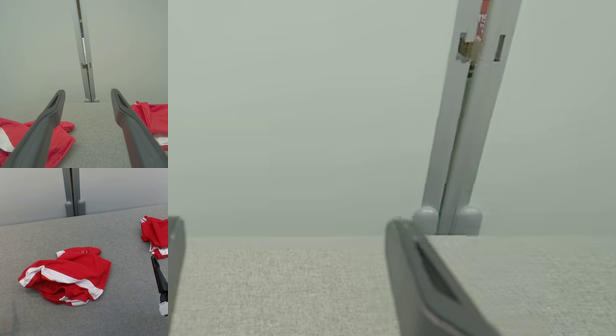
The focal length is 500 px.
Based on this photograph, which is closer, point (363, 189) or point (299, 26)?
point (299, 26)

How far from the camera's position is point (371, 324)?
36.1 cm

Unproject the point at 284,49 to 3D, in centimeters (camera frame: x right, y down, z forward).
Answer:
(-14.1, -15.8, 66.2)

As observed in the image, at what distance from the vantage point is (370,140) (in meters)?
0.75

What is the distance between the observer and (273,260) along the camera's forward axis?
42.1cm

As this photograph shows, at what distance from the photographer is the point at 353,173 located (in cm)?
76.3

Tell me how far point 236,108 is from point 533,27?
16.06 inches

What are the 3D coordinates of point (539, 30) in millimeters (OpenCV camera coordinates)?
(187, -179, 736)

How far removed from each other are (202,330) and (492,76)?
554mm

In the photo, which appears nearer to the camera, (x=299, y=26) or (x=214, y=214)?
(x=299, y=26)

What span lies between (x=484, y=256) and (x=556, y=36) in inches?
15.28

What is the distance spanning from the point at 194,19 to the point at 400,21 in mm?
266

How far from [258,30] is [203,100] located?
12.1 centimetres

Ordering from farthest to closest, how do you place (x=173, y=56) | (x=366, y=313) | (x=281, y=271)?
(x=173, y=56) > (x=281, y=271) > (x=366, y=313)

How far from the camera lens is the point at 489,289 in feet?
1.40

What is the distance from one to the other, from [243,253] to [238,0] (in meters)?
0.35

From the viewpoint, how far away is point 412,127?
29.64 inches

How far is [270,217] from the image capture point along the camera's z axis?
76.1 cm

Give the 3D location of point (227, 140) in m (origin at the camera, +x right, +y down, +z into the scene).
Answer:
(-0.233, -0.043, 0.693)

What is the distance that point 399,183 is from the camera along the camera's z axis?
787 mm

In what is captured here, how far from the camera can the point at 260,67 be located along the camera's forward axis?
663mm

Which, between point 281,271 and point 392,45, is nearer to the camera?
point 281,271

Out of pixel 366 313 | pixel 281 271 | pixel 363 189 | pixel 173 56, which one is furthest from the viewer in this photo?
pixel 363 189
